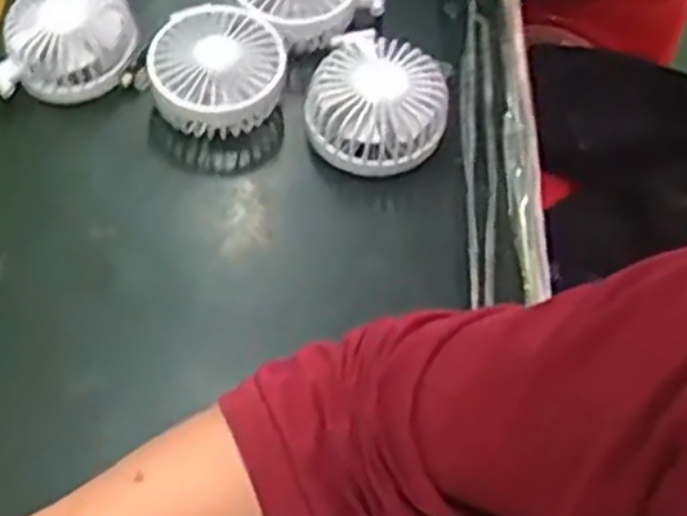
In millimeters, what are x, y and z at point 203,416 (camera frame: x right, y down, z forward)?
(-67, 73, 384)

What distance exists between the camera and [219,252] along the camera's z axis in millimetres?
527

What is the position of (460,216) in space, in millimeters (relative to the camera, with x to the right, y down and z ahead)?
(70, -27, 542)

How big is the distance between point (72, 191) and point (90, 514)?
0.807ft

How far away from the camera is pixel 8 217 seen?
507 millimetres

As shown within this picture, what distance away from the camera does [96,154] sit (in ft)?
1.759

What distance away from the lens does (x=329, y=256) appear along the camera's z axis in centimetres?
54.2

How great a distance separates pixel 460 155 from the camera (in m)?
0.564

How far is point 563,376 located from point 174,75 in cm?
34.0

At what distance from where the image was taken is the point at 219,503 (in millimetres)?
357

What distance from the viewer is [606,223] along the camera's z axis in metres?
0.759

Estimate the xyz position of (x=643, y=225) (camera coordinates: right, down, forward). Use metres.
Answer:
(0.246, -0.029, 0.755)

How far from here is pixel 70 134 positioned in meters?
0.542

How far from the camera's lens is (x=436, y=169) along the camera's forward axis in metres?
0.554

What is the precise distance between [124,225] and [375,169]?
164mm

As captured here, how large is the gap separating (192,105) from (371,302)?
0.549 feet
